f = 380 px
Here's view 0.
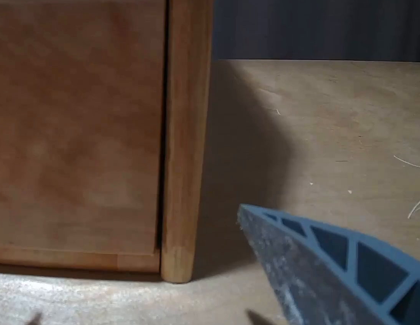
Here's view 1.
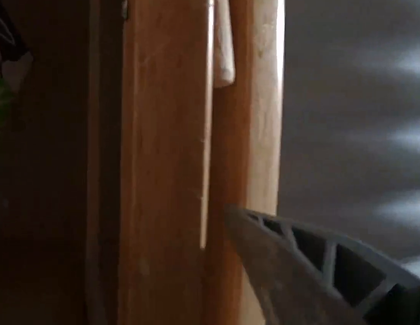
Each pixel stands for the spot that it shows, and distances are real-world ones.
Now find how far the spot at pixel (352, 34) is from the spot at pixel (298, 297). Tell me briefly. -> Close to 116.0 cm.
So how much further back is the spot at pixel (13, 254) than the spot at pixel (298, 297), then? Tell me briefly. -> Roughly 25.9 cm farther from the camera.
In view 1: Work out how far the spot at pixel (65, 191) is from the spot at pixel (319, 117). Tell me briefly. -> The distance is about 89.5 cm.
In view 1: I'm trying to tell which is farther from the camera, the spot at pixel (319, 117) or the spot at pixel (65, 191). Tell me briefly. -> The spot at pixel (319, 117) is further.
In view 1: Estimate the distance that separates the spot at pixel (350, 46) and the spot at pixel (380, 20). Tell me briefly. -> Just about 13.3 cm.
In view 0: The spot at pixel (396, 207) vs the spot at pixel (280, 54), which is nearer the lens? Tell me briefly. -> Looks like the spot at pixel (396, 207).
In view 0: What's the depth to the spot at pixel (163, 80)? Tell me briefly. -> Estimated at 11.9 cm.
